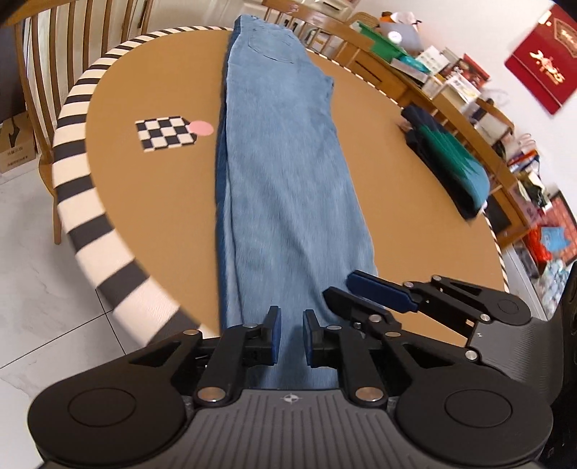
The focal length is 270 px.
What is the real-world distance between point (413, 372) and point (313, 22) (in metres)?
1.045

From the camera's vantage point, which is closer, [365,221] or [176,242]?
[176,242]

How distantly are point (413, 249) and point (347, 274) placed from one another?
125mm

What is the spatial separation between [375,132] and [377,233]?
0.844 ft

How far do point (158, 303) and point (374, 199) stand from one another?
24.4cm

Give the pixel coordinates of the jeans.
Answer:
[285, 173]

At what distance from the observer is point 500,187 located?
79.1cm

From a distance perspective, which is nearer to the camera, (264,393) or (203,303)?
(264,393)

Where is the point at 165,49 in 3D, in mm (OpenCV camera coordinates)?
(-189, -297, 282)

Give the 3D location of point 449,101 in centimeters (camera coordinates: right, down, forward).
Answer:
(58.1, -55.5, 76.4)

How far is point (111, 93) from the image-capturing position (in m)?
0.193

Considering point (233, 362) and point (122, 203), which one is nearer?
point (233, 362)

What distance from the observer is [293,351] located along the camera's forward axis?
14.8cm

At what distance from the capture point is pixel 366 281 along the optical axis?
0.180 m

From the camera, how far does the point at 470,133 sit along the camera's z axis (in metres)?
0.778

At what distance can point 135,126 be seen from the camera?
0.189 metres

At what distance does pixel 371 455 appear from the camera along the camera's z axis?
37 millimetres

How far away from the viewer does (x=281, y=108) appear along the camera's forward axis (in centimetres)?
27.5
